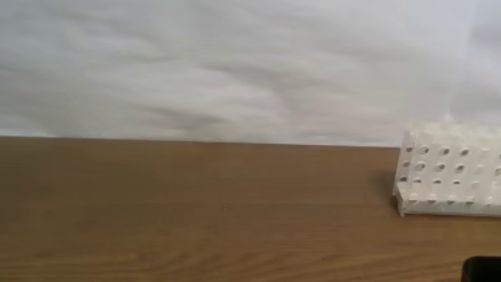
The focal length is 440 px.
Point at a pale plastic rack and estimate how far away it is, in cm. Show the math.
Position in the image: (486, 172)
Opposite edges: (482, 215), (485, 128)
Size in pixels = √((485 − 482)² + (215 − 128)²) = 87 px
True size ≈ 9.9 cm
Depth = focal length × true size / size in pixels = 440 × 9.9 / 87 = 50.1 cm
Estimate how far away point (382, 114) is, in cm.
62.9
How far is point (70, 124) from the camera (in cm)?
58.8
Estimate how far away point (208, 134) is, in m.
0.617
